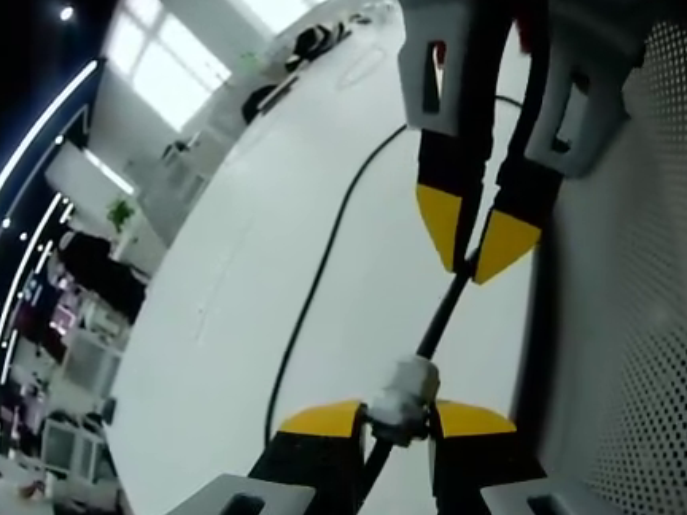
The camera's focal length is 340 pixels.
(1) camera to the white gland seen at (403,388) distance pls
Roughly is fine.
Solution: The camera is 10 centimetres from the white gland seen at (403,388).
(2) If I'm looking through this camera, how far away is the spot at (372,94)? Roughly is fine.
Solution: It's 68 centimetres away.
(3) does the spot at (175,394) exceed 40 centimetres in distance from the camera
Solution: Yep.
